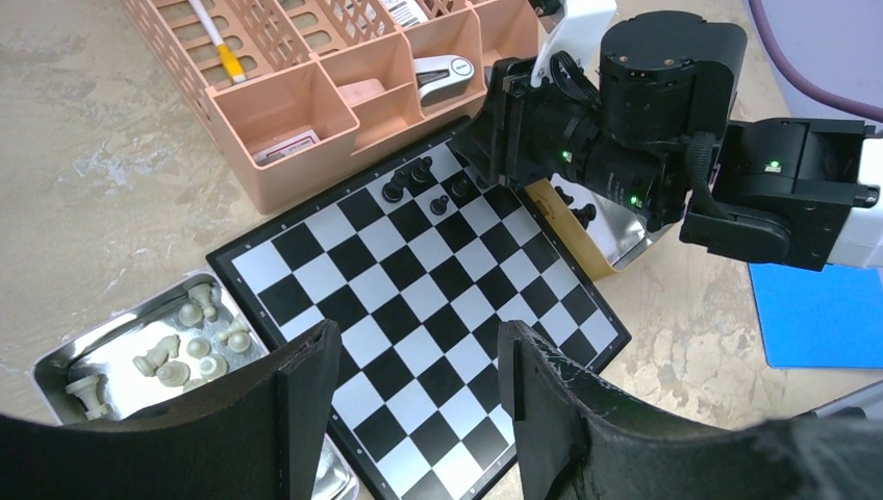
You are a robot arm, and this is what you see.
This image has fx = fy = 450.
<question>Which way, and how far, should the hand shift sideways to be centered on the board at x=418, y=276? [mm]</question>
<answer>left by 18</answer>
<question>Which way, and how far, should the hand shift sideways to be centered on the metal tray at x=99, y=353? [mm]</question>
<answer>left by 234</answer>
<question>Robot, how far forward along the gripper's axis is the board at x=418, y=276 from your fingertips? [mm] Leave out the unit.</question>
<answer>168</answer>
<question>if the hand moves 100 millimetres straight ahead, does it still fall short of the black pawn at x=439, y=203</question>
<answer>Yes.</answer>
<question>How far forward until the jaws are level with the metal tray at x=99, y=353? [mm] Leave out the unit.</question>
<answer>75</answer>
